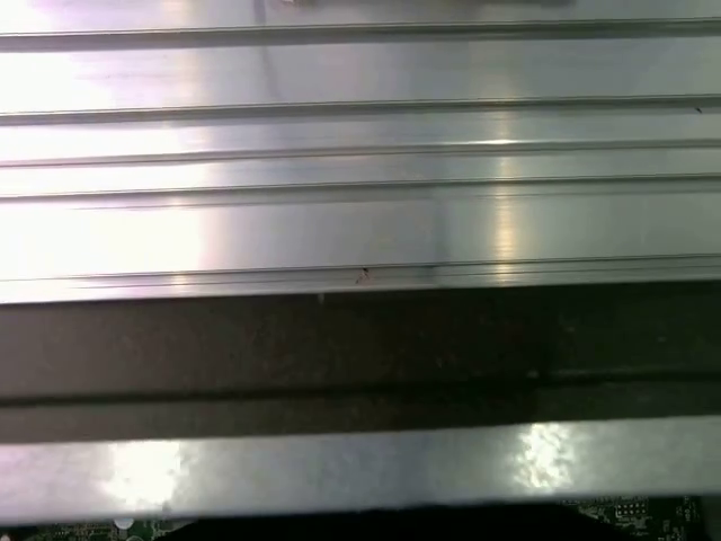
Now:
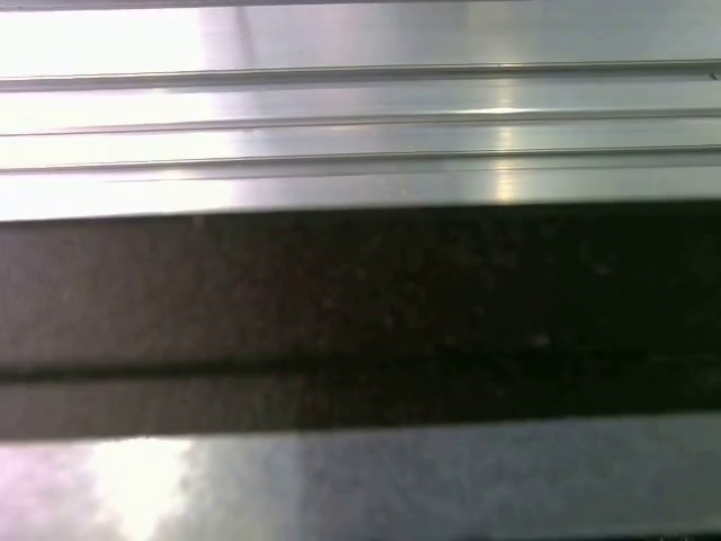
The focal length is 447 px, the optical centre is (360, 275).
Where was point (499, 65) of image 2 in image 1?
[500, 101]
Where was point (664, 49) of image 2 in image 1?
[657, 85]
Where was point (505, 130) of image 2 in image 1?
[501, 159]
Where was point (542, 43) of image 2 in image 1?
[541, 79]
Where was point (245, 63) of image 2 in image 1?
[254, 98]
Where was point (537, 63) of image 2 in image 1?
[537, 99]
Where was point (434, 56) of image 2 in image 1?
[437, 92]
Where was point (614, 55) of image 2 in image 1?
[610, 91]
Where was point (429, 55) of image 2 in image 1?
[433, 91]
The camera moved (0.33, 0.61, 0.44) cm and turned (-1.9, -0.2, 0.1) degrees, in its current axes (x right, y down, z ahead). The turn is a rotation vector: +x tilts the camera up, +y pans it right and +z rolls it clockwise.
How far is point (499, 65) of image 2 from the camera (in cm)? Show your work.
Same point in image 1: (500, 101)
Lens distortion: small
With the camera's turn undone = (500, 101) rotated by (1.9, 0.2, -0.1) degrees = (503, 83)
Disparity in y = 83 − 65 = 18 px
Pixels from centre = 83 − 275 = -192 px
Depth = (focal length × move down − pixels from centre × move ahead) / disparity = (447 × 0.61 − (-192) × 0.44) / 18 = (272.67 − (-84.48)) / 18 = 357.15 / 18 = 19.8 cm
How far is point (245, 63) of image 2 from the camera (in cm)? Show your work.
Same point in image 1: (254, 98)
Lens distortion: small
With the camera's turn undone = (254, 98) rotated by (1.9, 0.2, -0.1) degrees = (254, 81)
Disparity in y = 81 − 63 = 18 px
Pixels from centre = 81 − 275 = -194 px
Depth = (focal length × move down − pixels from centre × move ahead) / disparity = (447 × 0.61 − (-194) × 0.44) / 18 = (272.67 − (-85.36)) / 18 = 358.03 / 18 = 19.9 cm
